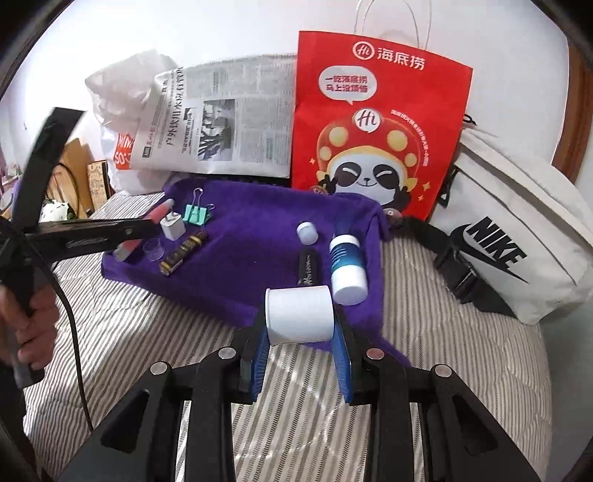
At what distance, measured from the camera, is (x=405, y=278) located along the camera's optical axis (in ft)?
0.883

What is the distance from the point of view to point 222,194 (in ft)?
1.141

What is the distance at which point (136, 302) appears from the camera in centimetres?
21.9

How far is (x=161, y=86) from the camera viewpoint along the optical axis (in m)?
0.264

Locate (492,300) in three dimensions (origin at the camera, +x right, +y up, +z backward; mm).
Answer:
(256, -66, -220)

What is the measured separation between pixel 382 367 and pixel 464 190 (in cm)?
29.9

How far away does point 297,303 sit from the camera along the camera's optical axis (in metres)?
0.103

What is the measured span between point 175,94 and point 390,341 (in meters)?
0.477

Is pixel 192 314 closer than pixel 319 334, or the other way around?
pixel 319 334

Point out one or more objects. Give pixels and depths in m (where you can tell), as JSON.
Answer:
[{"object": "striped bedding", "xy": [148, 333], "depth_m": 0.195}, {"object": "white Nike bag", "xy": [519, 237]}, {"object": "newspaper", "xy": [222, 119], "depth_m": 0.300}, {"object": "white cylinder", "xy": [298, 314], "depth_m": 0.101}, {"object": "red panda bag", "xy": [374, 126], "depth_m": 0.255}]

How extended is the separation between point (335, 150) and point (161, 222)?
0.869 ft

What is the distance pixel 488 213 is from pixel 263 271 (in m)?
0.303

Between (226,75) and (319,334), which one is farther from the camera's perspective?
(226,75)

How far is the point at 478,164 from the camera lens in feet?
0.724

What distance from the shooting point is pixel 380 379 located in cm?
6.3

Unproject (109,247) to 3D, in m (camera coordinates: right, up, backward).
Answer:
(-0.136, 0.003, -0.119)

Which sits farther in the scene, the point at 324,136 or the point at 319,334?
the point at 324,136

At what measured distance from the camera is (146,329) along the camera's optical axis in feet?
0.648
